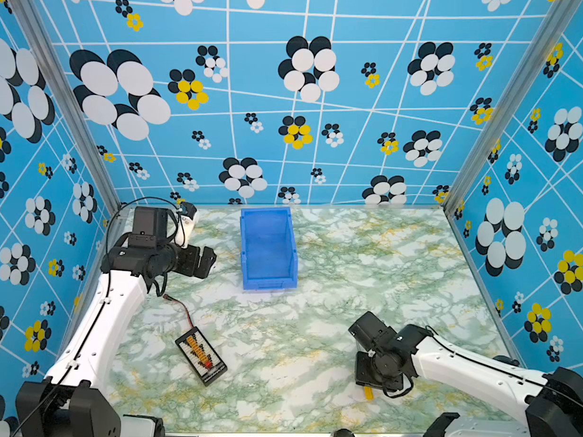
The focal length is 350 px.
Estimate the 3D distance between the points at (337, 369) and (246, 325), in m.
0.258
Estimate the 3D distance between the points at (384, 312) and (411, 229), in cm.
34.4
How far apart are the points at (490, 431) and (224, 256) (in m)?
0.763
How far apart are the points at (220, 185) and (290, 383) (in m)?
0.680
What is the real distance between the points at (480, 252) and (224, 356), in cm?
85.4
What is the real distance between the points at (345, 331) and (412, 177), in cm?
58.1
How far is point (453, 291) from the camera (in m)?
1.008
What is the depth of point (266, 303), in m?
0.986
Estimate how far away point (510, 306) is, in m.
0.961
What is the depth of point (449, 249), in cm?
110.2
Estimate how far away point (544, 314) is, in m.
0.852
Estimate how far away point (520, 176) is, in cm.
93.2
